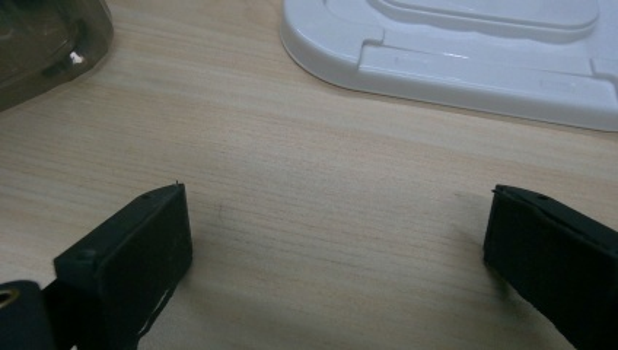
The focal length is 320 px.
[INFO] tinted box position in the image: (45, 44)
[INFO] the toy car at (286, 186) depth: No toy car in view
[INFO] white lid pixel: (468, 66)
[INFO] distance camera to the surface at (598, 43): 12.9 centimetres
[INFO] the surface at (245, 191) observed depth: 10.7 centimetres
